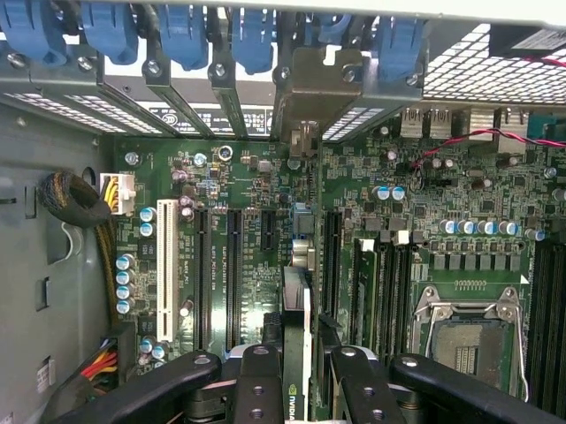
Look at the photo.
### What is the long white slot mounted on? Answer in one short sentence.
The long white slot is on the green circuit board.

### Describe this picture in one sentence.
A robot gripper reaches into an open computer case, with circuit boards, slots and connectors visible inside.

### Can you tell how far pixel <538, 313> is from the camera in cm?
23.4

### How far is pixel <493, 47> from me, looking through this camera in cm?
9.4

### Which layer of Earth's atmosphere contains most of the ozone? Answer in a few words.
The stratosphere

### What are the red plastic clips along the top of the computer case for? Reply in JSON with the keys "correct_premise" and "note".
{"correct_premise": false, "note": "The plastic clips along the top of the case are blue, not red."}

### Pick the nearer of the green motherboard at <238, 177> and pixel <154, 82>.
pixel <154, 82>

